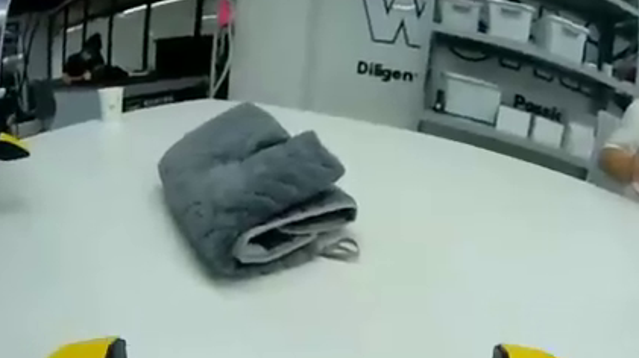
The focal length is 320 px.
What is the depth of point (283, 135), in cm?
29.9
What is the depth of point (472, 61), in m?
2.025
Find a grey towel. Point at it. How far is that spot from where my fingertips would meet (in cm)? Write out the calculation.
Where the fingertips would meet: at (324, 332), depth ≈ 12.8 cm
Grey towel: at (255, 200), depth ≈ 23.0 cm
Ahead = object depth - fingertip depth = 23.0 - 12.8 = 10.2 cm
Right of the fingertips ≈ -4.2 cm
Down from the fingertips ≈ -5.6 cm
Straight-line distance = √(ahead² + right² + down²) = √(10.2² + (-4.2)² + (-5.6)²) = 12.4 cm
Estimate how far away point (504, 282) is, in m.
0.241
